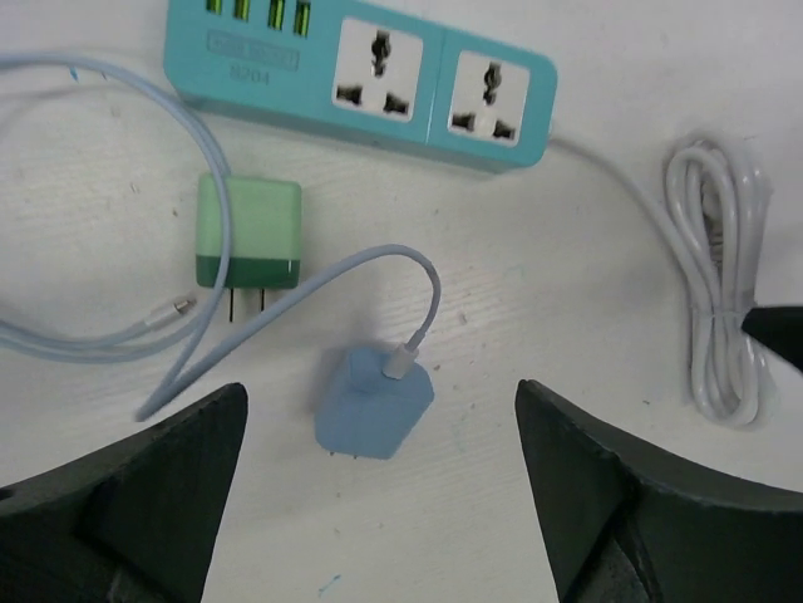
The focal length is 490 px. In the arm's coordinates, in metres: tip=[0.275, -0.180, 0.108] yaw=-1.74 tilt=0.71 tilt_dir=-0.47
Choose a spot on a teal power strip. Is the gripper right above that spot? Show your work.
Teal power strip: pixel (346, 69)
Where the gripper would land: (342, 322)
Error right in the image ≈ -0.001 m
Error up in the image ≈ 0.107 m
Image right, in the arm's axes = (cos(yaw), sin(yaw)) = (cos(-1.74), sin(-1.74)) = (-0.168, -0.986)
Image up, in the arm's axes = (-sin(yaw), cos(yaw)) = (0.986, -0.168)
Move = error right × image right + error up × image up = -0.001 × (-0.168, -0.986) + 0.107 × (0.986, -0.168) = (0.106, -0.017) m
Goal = tip + move = (0.275, -0.180) + (0.106, -0.017) = (0.381, -0.197) m
Length of the move = √(0.106² + (-0.017)²) = 0.107 m
Lined up (within 0.02 m)? 0.107 ≥ 0.02, so no
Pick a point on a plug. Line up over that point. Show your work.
Plug: pixel (369, 411)
Where the gripper would land: (342, 322)
Error right in the image ≈ 0.008 m
Error up in the image ≈ -0.035 m
Image right, in the arm's axes = (cos(yaw), sin(yaw)) = (cos(-1.74), sin(-1.74)) = (-0.168, -0.986)
Image up, in the arm's axes = (-sin(yaw), cos(yaw)) = (0.986, -0.168)
Move = error right × image right + error up × image up = 0.008 × (-0.168, -0.986) + (-0.035) × (0.986, -0.168) = (-0.036, -0.002) m
Goal = tip + move = (0.275, -0.180) + (-0.036, -0.002) = (0.239, -0.182) m
Length of the move = √((-0.036)² + (-0.002)²) = 0.036 m
Lined up before moving (within 0.02 m)? 0.036 ≥ 0.02, so no
